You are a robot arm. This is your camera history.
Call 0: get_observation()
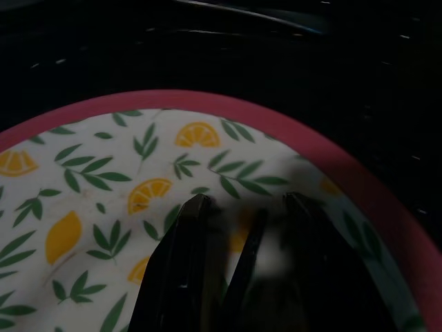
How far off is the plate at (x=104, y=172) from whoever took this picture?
12.1 centimeters
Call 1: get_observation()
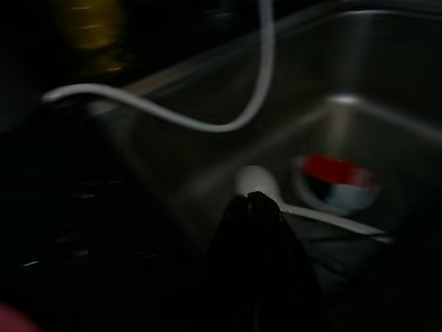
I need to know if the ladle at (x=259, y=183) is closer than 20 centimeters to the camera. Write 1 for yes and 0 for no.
0
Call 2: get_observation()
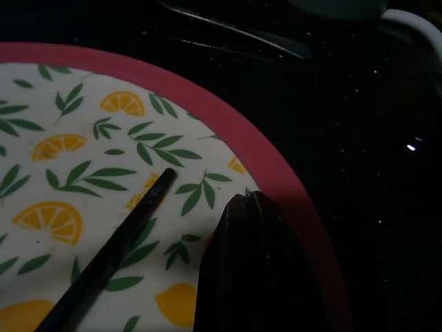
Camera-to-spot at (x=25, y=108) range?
12.4 centimeters
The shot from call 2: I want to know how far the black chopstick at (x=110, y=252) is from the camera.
9.6 centimeters
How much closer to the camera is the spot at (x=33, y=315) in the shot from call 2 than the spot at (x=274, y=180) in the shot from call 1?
36.5 centimeters
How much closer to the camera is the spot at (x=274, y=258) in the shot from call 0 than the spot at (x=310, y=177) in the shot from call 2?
4.4 centimeters
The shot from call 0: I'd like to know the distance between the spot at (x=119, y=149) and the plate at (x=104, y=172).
1.2 centimeters
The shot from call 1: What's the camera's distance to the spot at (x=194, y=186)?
43.5 centimeters
